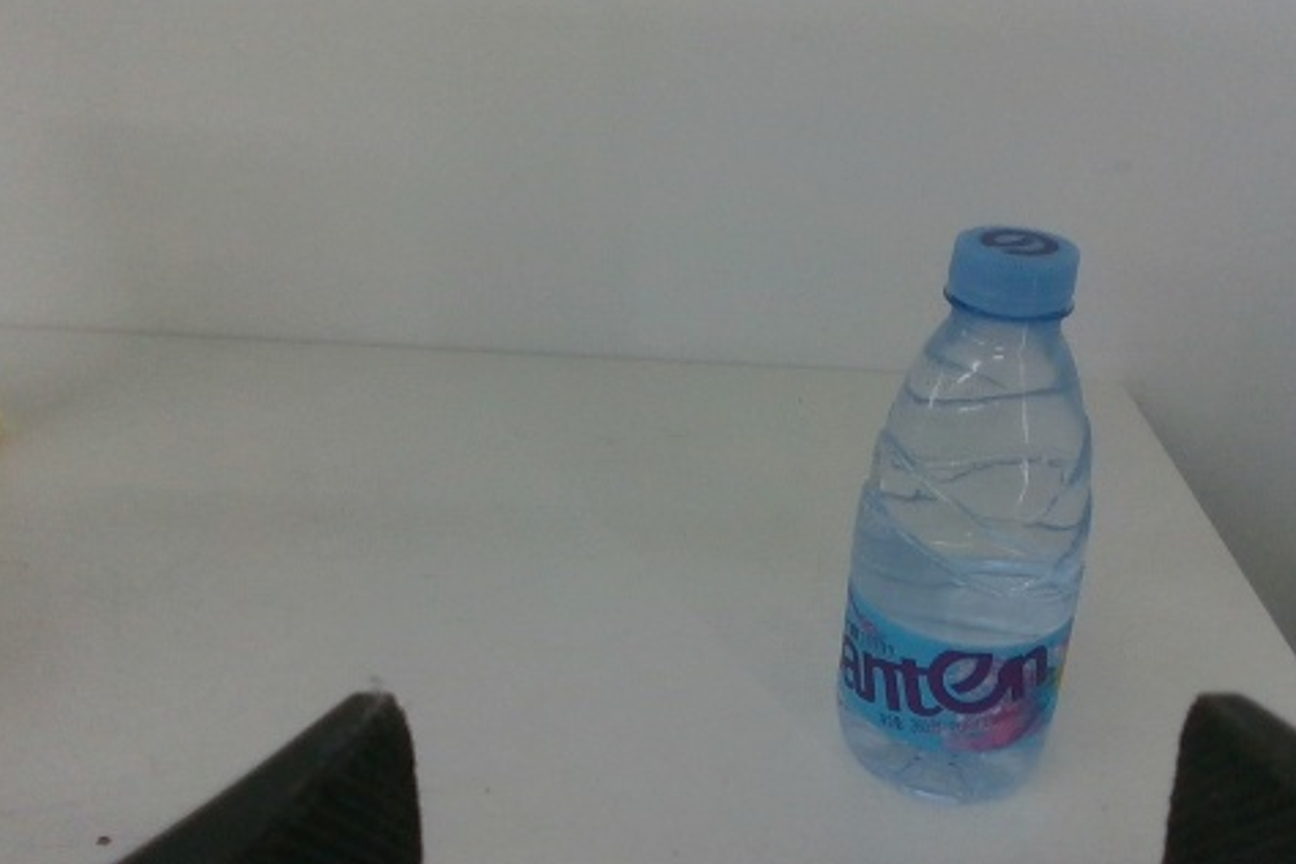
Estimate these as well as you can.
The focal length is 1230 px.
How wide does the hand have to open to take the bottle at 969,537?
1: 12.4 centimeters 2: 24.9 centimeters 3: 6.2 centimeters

3

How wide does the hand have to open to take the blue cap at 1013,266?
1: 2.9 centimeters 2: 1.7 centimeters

1

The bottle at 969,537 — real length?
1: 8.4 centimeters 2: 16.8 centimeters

2

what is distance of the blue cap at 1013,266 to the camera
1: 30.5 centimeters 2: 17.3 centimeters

1

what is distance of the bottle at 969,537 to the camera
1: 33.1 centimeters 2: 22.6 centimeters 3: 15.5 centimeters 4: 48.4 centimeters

1

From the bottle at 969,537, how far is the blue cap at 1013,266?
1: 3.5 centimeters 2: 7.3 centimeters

2

